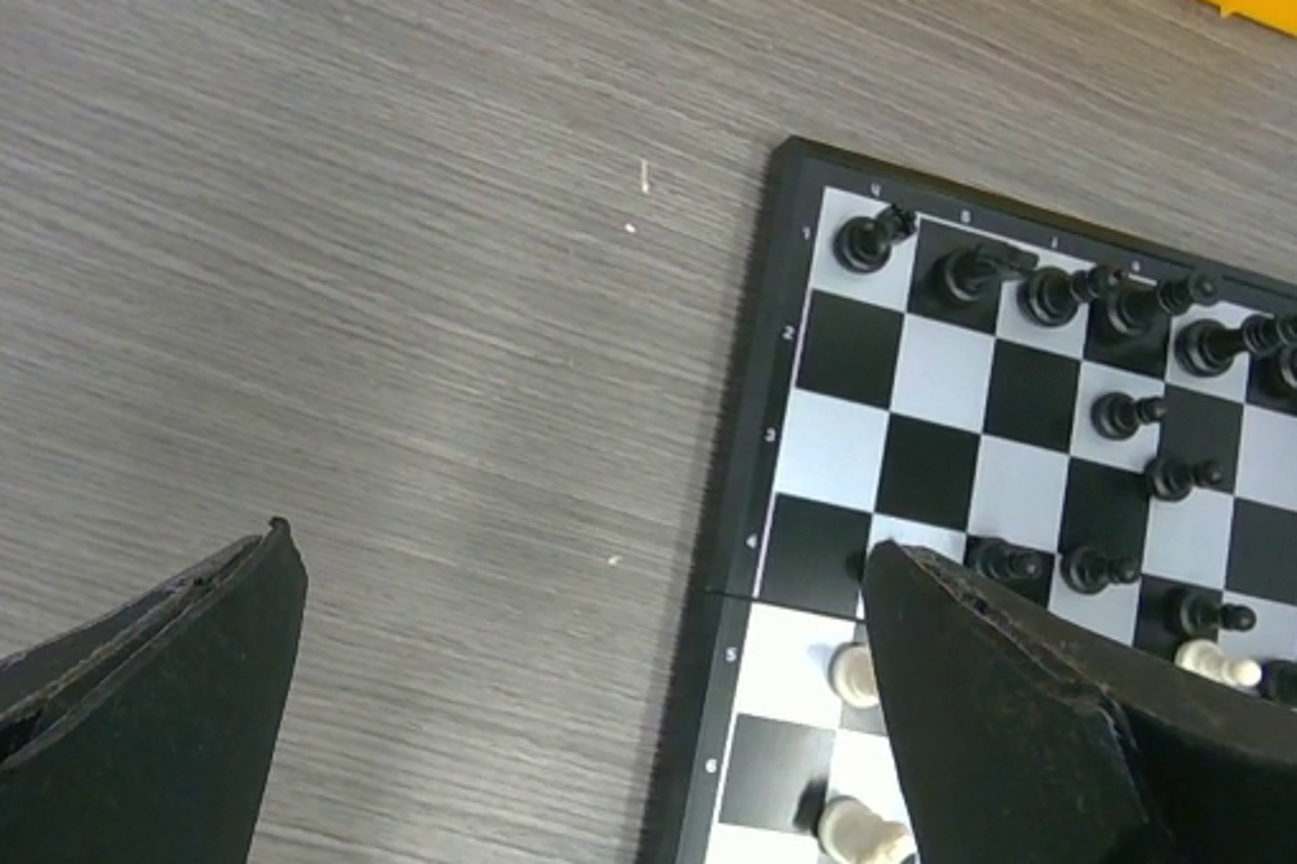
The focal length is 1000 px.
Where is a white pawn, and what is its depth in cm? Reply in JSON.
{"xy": [859, 842], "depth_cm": 27.9}
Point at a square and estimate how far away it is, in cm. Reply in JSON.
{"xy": [1030, 383], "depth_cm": 31.2}
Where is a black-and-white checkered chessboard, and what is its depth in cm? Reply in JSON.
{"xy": [918, 421], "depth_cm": 30.3}
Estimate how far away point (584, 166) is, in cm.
30.5
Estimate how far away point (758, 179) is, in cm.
31.6
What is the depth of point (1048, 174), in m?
0.339
